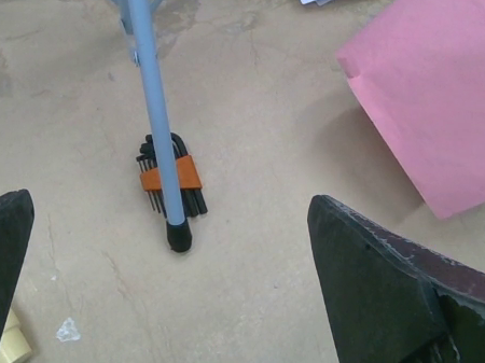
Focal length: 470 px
1. If you cut the photo in half but wanted to keep the light-blue tripod at <148, 70>, which half would you keep, right or left?
left
2. Is the strip of image to the left of the light-blue tripod at <148, 70> wider than the strip to its right?
no
